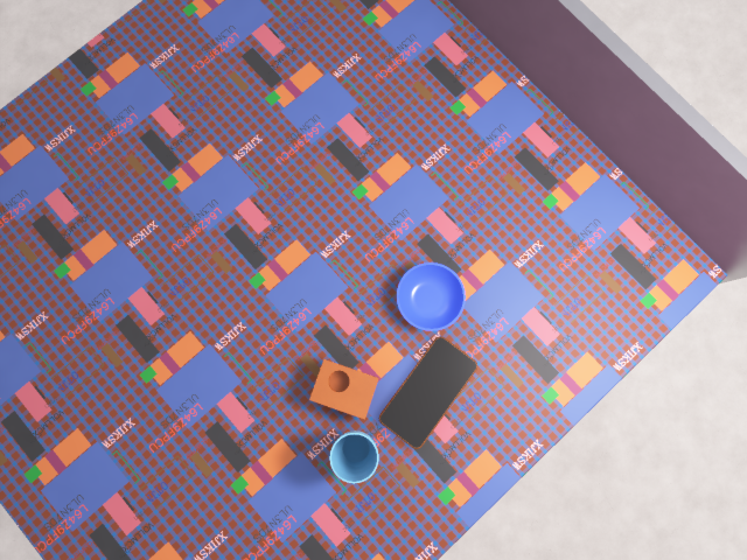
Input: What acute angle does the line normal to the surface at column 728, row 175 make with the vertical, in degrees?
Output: approx. 90°
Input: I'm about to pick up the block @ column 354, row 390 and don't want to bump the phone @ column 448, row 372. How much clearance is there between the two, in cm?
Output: approx. 1.7 centimetres
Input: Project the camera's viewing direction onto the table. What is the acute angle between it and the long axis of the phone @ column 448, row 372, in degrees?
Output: approx. 35°
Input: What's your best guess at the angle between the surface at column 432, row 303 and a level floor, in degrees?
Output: approx. 0°
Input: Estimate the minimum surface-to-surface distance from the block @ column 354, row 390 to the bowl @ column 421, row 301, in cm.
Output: approx. 8.4 centimetres
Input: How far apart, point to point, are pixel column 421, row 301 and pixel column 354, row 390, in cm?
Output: approx. 15.8 centimetres
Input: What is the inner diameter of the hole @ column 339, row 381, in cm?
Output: approx. 2.8 centimetres
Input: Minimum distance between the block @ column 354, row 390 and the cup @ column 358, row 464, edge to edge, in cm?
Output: approx. 1.5 centimetres
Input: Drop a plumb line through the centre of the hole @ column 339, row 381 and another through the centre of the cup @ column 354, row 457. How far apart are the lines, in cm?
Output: approx. 9.2 centimetres
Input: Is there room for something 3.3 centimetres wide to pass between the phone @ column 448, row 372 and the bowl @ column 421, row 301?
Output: nope
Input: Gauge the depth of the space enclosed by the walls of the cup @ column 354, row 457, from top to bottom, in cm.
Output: approx. 8.1 centimetres
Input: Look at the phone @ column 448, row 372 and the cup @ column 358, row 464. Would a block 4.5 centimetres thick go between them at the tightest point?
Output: nope
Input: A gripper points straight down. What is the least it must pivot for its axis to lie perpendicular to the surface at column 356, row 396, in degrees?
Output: approx. 0°
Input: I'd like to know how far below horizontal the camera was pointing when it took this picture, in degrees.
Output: approx. 81°
